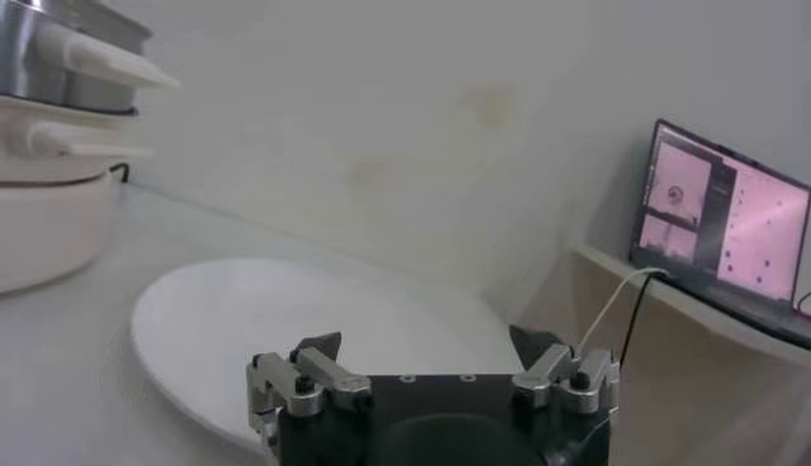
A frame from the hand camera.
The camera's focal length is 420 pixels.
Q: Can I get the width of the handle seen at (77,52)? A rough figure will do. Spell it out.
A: twenty-four millimetres
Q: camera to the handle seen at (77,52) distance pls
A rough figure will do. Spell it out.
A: two hundred fifty-eight millimetres
